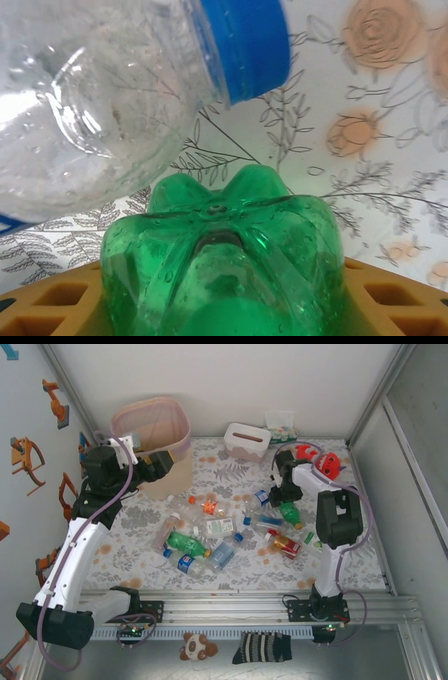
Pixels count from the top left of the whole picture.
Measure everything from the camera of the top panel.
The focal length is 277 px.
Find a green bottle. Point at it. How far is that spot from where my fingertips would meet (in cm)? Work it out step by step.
Where the fingertips would meet: pixel (225, 267), depth ~ 9.4 cm
Green bottle: pixel (223, 265), depth ~ 5.5 cm
Ahead = object depth - fingertip depth = 5.5 - 9.4 = -3.9 cm
Right of the fingertips ~ -0.1 cm
Down from the fingertips ~ -1.4 cm
Distance = sqrt(ahead**2 + right**2 + down**2) = sqrt((-3.9)**2 + (-0.1)**2 + (-1.4)**2) = 4.1 cm
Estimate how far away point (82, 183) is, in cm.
6.2
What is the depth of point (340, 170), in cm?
11.8
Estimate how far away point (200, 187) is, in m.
0.086
